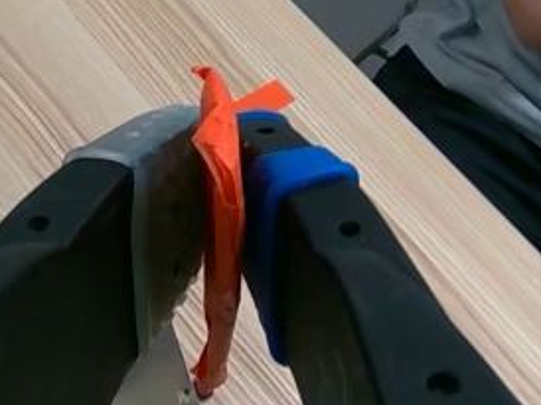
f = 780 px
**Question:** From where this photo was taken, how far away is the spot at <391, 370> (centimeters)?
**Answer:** It's about 6.9 cm away.

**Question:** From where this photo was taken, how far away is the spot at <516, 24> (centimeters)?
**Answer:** It's about 68.2 cm away.

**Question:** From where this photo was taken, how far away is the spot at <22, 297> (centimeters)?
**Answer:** It's about 7.9 cm away.

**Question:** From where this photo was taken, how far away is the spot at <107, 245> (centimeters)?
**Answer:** It's about 9.7 cm away.

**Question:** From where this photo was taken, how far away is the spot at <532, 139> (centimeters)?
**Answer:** It's about 76.1 cm away.

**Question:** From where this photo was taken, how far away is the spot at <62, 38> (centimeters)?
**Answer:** It's about 48.1 cm away.

